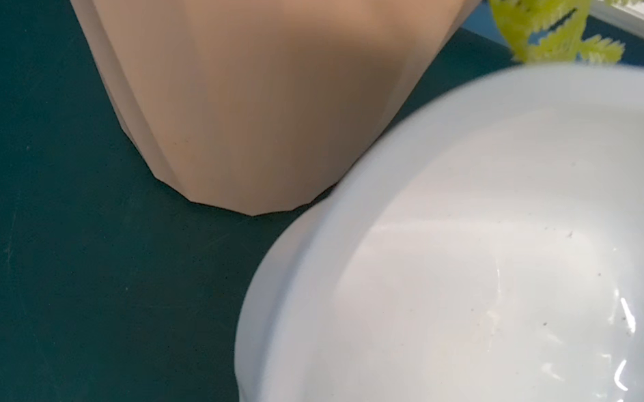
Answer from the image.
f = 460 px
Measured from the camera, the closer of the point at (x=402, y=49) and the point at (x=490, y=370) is the point at (x=490, y=370).
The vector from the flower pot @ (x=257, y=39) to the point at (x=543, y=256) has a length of 11 centimetres.
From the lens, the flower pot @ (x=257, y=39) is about 15 centimetres away.
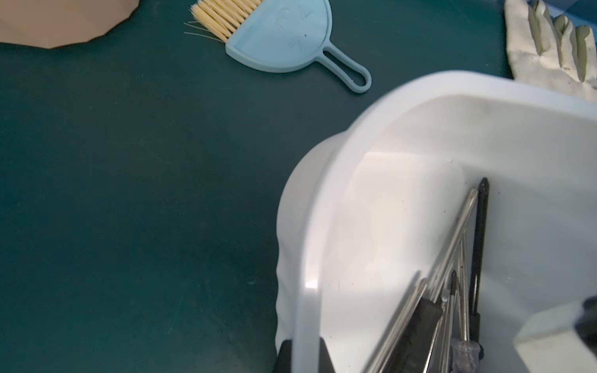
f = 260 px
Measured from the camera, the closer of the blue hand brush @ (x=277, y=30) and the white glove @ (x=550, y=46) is the blue hand brush.
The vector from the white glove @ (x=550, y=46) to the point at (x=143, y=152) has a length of 41 centimetres.
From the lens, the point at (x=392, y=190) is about 15 centimetres away.
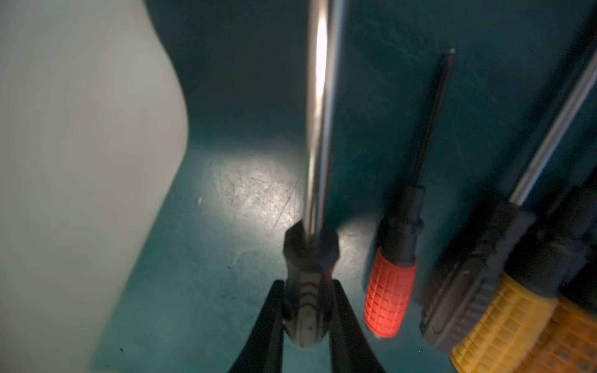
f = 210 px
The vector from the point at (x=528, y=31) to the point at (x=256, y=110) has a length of 10 centimetres.
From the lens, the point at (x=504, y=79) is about 8 centimetres away.
